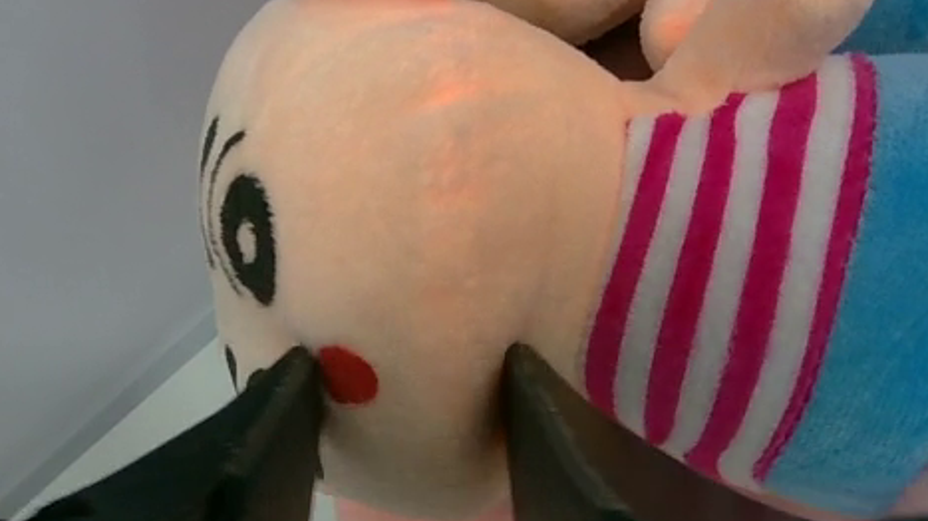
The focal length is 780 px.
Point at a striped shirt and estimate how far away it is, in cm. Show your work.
Location: (742, 199)
Opposite edges: (617, 234), (841, 279)
Size in the image = √((841 - 617)² + (279 - 234)²) = 228 px
Physical size ≈ 3.6 cm
Depth = focal length × physical size / size in the image = 780 × 3.6 / 228 = 12.3 cm
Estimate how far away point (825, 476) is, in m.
0.131
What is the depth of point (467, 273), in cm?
12.6
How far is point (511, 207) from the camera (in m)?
0.126
